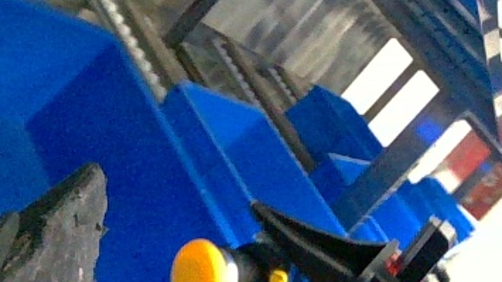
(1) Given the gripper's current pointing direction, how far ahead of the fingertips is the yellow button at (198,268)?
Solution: 128 mm
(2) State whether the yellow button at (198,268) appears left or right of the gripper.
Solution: left
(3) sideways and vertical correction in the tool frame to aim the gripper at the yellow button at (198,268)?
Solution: left by 51 mm / down by 176 mm
